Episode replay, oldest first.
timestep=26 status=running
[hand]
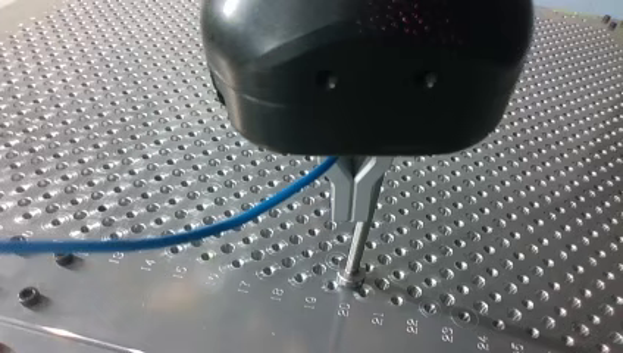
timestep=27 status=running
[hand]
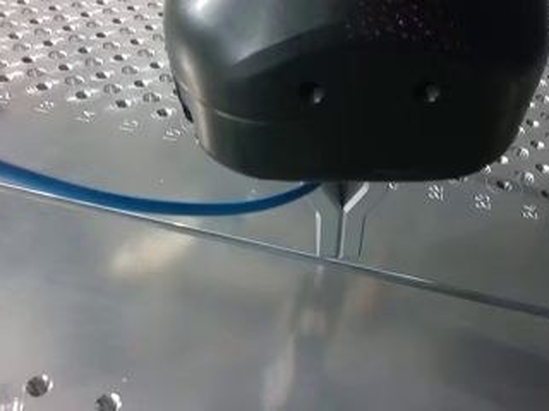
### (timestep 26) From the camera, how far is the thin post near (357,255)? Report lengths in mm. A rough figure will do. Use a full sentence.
Relative to the camera, the thin post near (357,255) sits at a depth of 260 mm.

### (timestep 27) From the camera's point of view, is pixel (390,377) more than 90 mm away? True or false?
true

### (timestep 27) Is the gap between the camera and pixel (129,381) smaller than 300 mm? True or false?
true

